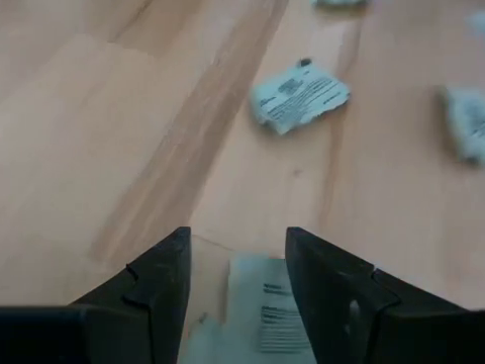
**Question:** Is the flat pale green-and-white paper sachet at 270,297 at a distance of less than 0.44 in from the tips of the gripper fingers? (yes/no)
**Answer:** no

